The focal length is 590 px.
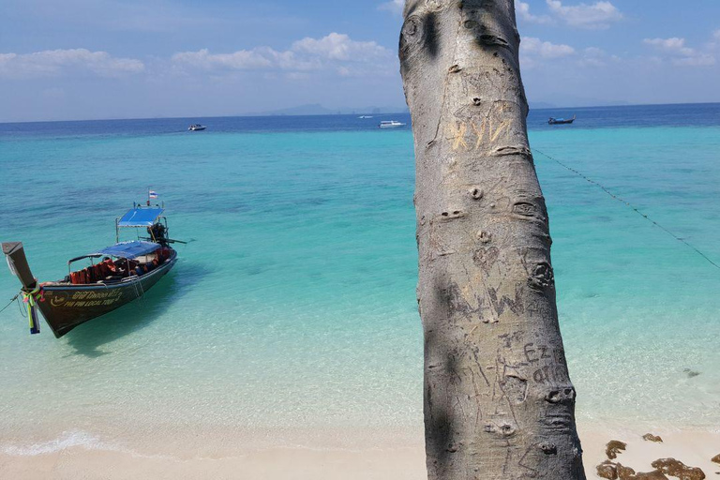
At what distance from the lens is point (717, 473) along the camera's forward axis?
6.43m

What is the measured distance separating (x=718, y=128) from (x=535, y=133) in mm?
19040

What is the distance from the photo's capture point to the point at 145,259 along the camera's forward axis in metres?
14.4

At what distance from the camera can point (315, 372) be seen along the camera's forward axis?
941 centimetres

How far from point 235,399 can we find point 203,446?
1.14m

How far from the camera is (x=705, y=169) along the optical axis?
30984mm

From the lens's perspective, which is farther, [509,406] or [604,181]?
[604,181]

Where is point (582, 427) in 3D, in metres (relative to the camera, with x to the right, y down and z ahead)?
(2.86, 2.40, 7.60)

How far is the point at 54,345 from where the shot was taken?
35.8ft

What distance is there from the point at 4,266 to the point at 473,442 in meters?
18.3

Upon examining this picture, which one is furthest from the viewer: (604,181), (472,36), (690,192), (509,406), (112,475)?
(604,181)

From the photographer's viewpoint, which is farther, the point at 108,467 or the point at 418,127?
the point at 108,467

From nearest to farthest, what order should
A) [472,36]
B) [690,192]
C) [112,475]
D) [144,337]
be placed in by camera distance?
[472,36]
[112,475]
[144,337]
[690,192]

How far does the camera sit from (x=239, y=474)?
700cm

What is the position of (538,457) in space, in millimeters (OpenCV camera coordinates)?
(327, 397, 1084)

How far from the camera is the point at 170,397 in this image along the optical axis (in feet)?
29.1

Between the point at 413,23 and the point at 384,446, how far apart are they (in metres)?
6.72

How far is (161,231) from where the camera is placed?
16.5 metres

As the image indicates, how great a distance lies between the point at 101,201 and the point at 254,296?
17977 millimetres

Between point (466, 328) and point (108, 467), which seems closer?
point (466, 328)

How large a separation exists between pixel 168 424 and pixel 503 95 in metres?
8.07

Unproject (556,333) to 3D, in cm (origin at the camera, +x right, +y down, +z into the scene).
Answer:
(39, 18, 117)

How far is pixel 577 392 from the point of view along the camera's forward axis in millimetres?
8047
